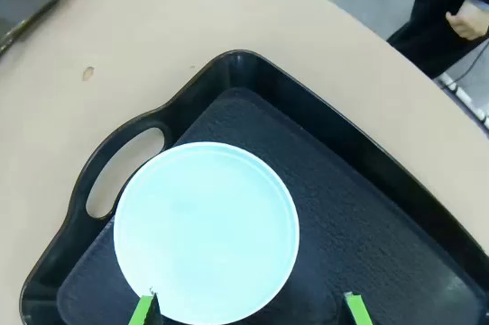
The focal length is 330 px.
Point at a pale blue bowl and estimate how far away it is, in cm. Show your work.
Position in the image: (207, 230)
Opposite edges: (132, 177), (280, 288)
Size in the image = sqrt((280 - 132)^2 + (288 - 177)^2) = 185 px
True size ≈ 11.2 cm
Depth = focal length * true size / size in the image = 330 * 11.2 / 185 = 20.0 cm
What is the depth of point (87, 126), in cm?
25.1
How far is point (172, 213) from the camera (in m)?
0.19
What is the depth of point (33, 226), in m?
0.23
